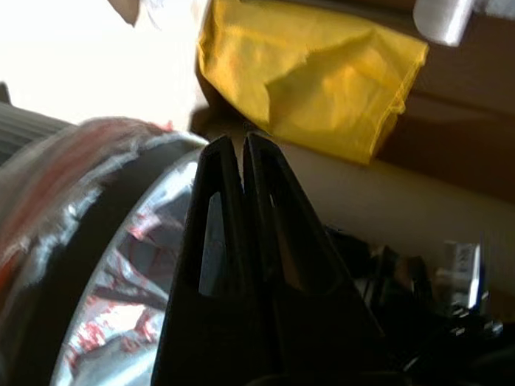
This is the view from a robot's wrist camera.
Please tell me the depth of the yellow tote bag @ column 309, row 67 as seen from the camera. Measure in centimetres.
74.8

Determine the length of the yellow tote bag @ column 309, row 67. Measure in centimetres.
34.2

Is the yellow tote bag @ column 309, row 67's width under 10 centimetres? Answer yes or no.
No

